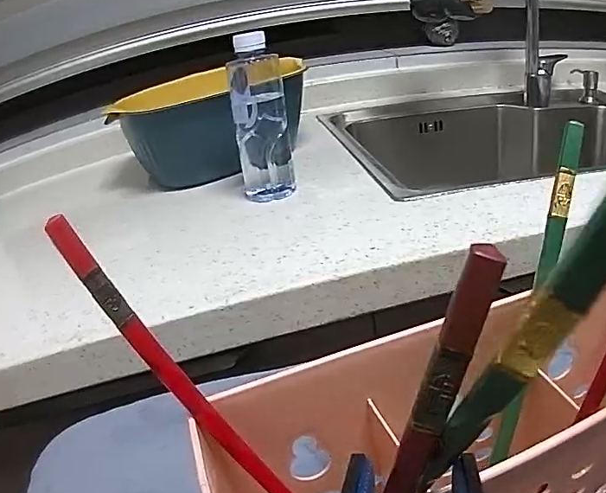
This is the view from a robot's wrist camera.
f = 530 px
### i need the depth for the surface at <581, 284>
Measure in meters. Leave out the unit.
0.064

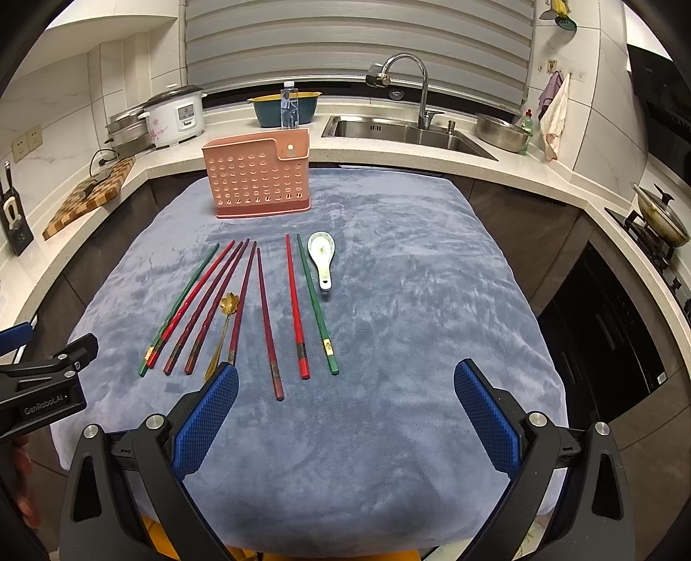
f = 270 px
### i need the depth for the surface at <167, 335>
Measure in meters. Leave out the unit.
0.265

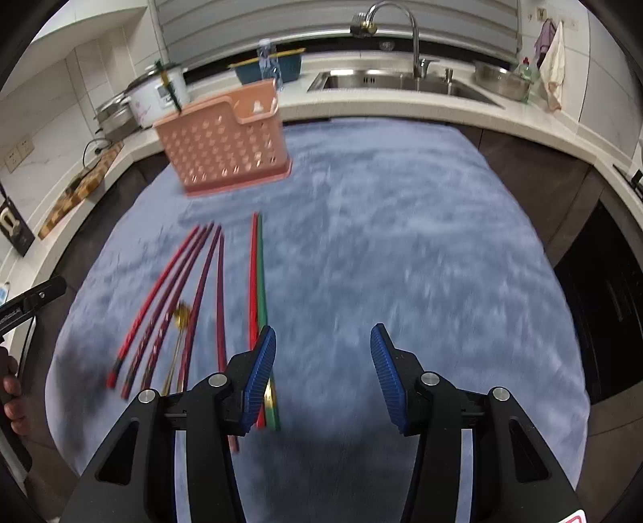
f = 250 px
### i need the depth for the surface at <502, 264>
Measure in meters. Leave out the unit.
0.204

